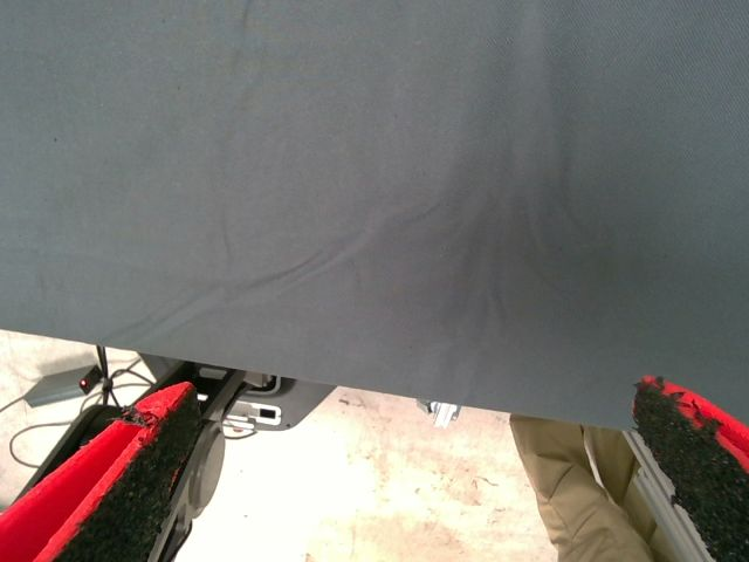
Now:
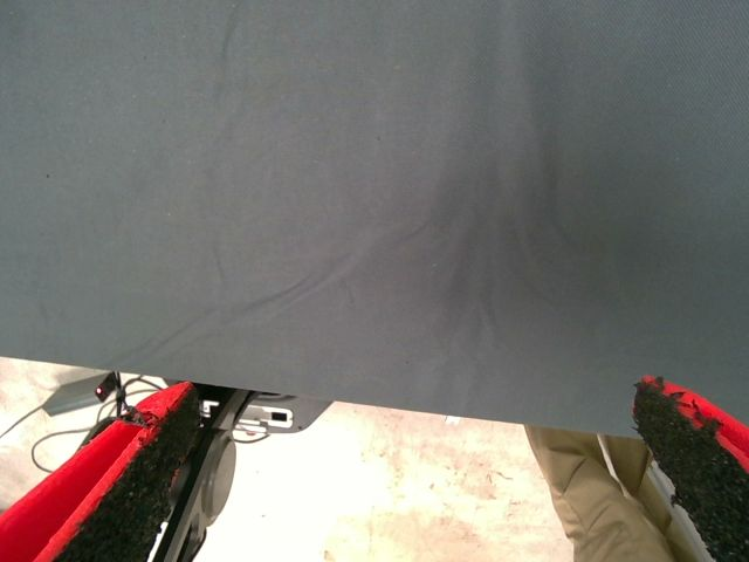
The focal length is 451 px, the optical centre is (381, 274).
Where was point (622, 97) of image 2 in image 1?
[639, 83]
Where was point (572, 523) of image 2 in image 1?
[557, 530]
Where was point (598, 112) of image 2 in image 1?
[615, 98]
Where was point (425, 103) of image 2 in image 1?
[444, 81]
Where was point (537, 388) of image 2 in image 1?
[540, 377]
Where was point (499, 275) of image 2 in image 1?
[508, 260]
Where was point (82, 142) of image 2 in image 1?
[93, 105]
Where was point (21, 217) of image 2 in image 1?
[25, 181]
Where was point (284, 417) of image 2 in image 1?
[273, 414]
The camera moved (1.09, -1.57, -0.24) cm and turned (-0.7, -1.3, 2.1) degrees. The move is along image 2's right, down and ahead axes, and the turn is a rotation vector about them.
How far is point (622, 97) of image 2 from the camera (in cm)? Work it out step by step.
Same point in image 1: (639, 83)
Lens distortion: small
Without the rotation = (639, 83) rotated by (0.7, 1.3, -2.1) degrees = (647, 64)
Shift in y = 64 - 97 = -33 px
Pixels from centre = 64 - 274 = -210 px
Depth = (focal length × move down - pixels from centre × move ahead) / shift = (451 × (-1.57) - (-210) × (-0.24)) / (-33) = (-708.07 - 50.4) / (-33) = -758.47 / (-33) = 23.0 cm
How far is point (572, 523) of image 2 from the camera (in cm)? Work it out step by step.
Same point in image 1: (557, 530)
Lens distortion: small
Without the rotation = (557, 530) rotated by (0.7, 1.3, -2.1) degrees = (577, 518)
Shift in x = 577 - 572 = 5 px, too small to triangulate
Depth ≈ 105.1 cm
